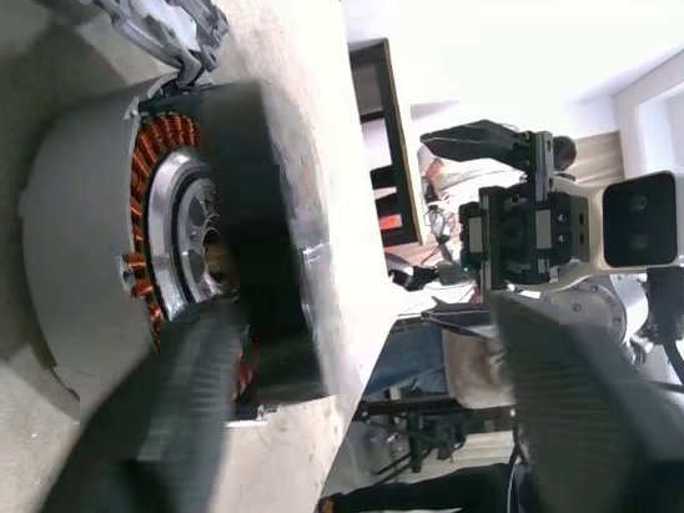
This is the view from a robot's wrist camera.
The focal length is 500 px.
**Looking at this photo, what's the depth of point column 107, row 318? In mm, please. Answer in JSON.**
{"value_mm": 105}

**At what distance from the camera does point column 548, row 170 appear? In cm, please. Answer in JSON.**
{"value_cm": 25.7}

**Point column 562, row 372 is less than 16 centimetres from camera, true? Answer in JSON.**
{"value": true}

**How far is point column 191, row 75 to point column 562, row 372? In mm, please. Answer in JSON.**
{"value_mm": 125}

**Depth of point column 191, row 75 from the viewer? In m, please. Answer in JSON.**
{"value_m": 0.143}

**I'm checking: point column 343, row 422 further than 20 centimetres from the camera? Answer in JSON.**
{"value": true}

